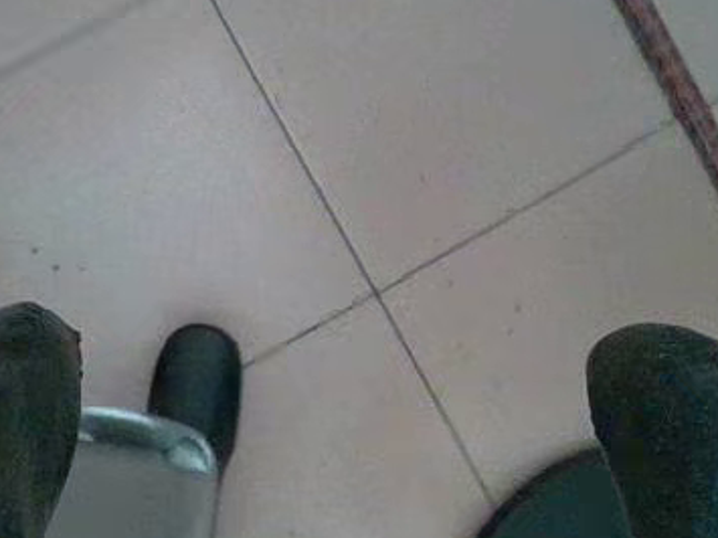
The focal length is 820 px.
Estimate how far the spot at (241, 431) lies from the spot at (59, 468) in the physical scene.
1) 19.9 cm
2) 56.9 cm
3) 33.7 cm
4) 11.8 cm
2
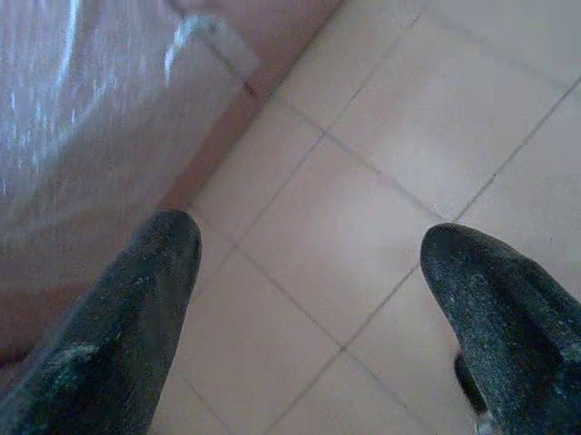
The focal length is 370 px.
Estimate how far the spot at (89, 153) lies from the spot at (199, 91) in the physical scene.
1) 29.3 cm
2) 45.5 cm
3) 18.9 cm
3
